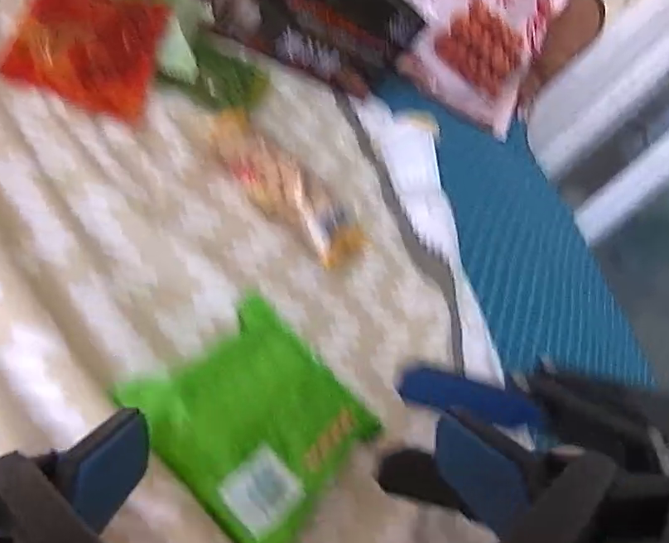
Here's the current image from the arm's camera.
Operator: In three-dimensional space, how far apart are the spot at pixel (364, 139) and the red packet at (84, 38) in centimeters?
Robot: 21.3 centimeters.
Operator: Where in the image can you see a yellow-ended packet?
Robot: (286, 187)
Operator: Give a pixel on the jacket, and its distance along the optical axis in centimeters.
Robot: Not in view.
